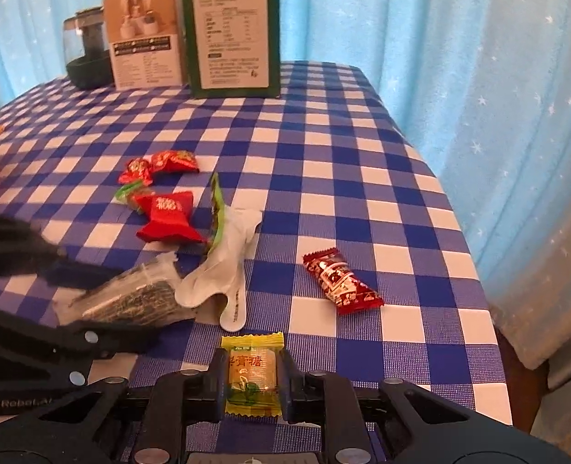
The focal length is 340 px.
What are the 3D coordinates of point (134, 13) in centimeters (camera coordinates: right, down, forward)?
(-22.7, -36.3, 43.2)

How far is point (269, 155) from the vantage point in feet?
1.10

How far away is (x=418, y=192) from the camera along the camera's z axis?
30.4cm

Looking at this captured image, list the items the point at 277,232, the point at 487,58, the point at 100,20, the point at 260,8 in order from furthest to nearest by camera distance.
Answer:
the point at 487,58 → the point at 100,20 → the point at 260,8 → the point at 277,232

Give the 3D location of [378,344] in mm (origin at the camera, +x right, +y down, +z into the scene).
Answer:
(55, 64, 186)

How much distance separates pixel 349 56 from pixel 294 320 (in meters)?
0.63

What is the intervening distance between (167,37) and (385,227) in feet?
1.47

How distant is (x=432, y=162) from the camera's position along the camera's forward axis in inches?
29.92

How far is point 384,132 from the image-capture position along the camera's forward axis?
1.253 ft

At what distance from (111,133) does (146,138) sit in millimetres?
62

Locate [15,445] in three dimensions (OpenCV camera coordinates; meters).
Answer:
(-0.052, 0.040, 0.041)

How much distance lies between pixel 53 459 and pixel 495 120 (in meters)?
0.81

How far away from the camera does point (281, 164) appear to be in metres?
0.32

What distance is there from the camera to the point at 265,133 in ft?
1.20

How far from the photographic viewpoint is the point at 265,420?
0.492ft

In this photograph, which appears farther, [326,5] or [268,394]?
[326,5]

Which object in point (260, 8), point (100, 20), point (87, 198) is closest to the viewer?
point (87, 198)

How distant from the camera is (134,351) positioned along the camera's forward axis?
167mm

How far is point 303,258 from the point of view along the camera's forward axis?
216 millimetres

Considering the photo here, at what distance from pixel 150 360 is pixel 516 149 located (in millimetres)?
785

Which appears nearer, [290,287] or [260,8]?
[290,287]

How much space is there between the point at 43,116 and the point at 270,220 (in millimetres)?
483
